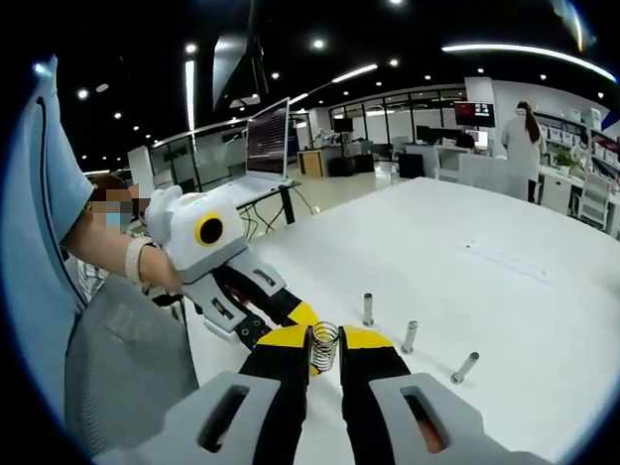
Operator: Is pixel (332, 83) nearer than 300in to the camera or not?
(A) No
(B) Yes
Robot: B
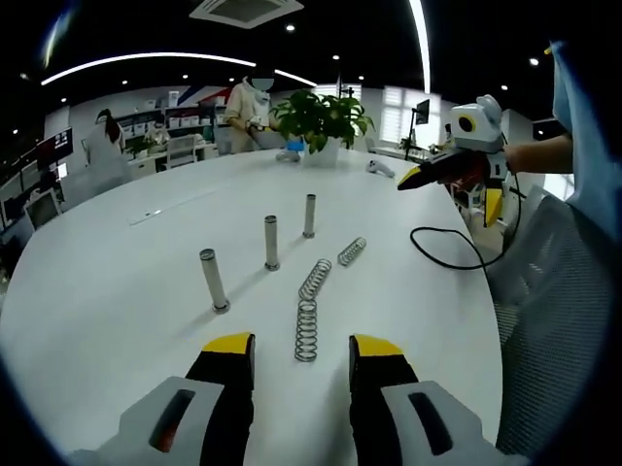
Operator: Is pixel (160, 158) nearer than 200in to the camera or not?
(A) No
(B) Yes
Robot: B
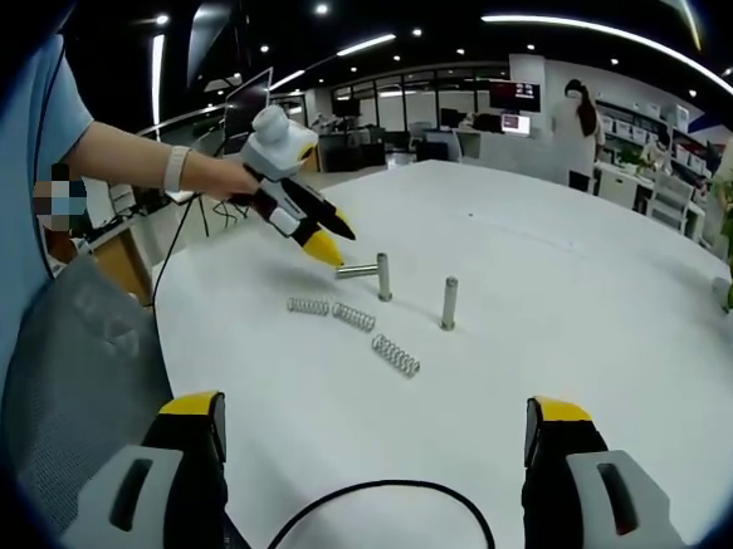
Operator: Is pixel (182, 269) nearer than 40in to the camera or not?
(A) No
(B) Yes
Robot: B
